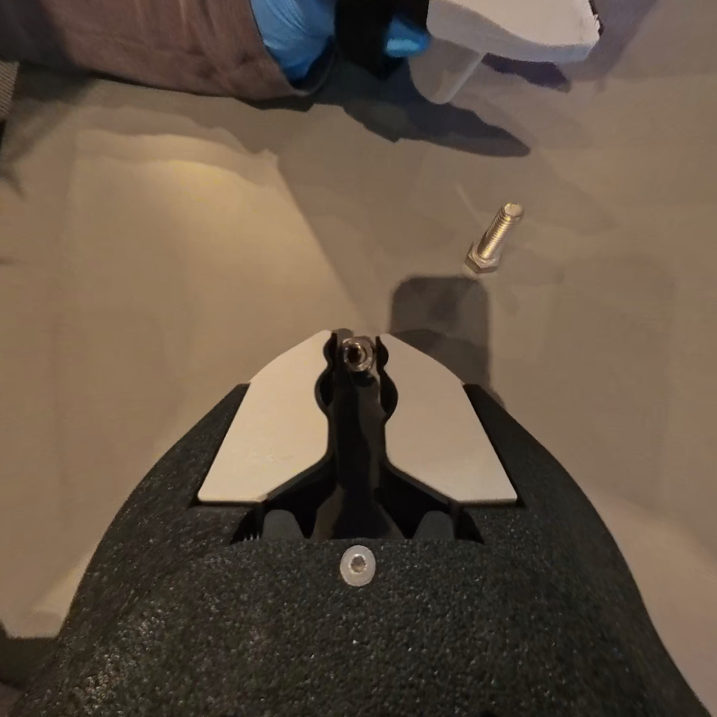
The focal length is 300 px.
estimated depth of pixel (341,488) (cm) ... 13.5
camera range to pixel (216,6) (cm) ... 14.3
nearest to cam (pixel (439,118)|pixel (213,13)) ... pixel (213,13)
